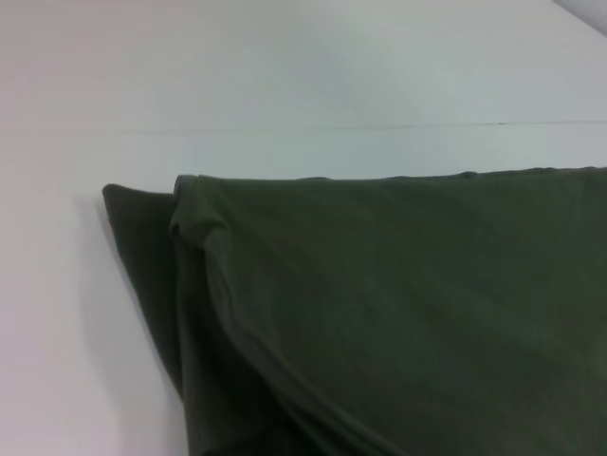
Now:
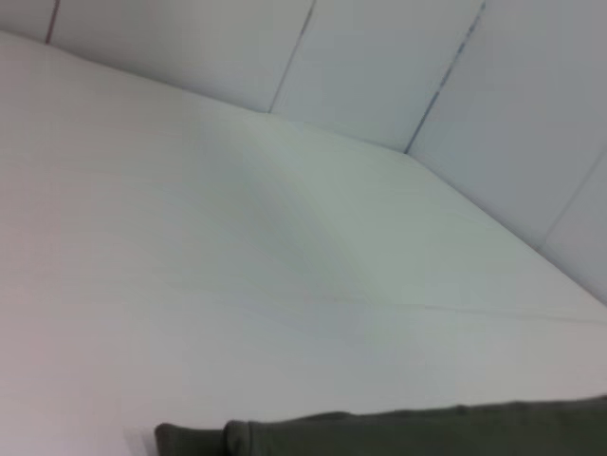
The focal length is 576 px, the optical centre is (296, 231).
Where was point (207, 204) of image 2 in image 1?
[225, 32]
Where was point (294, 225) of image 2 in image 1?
[333, 47]
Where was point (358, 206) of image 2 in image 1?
[408, 14]
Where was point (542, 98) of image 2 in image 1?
out of view
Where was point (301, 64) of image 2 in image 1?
out of view
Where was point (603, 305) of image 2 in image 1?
out of view
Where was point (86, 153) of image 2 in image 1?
out of view
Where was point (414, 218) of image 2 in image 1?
[477, 21]
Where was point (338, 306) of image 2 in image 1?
[393, 141]
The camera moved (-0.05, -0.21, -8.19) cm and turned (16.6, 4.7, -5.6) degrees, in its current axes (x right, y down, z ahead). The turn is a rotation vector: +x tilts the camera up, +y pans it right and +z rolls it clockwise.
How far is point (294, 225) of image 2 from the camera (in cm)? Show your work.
Same point in image 1: (333, 47)
Lens distortion: small
Without the rotation = (333, 47) rotated by (-16.6, -4.7, 5.6) degrees = (294, 222)
Parallax in y = 222 - 225 = -3 px, too small to triangulate
Depth ~ 66.1 cm
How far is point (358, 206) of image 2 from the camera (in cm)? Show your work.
Same point in image 1: (408, 14)
Lens distortion: small
Without the rotation = (408, 14) rotated by (-16.6, -4.7, 5.6) degrees = (366, 200)
Parallax in x = 366 - 358 = 8 px, too small to triangulate
Depth ~ 82.3 cm
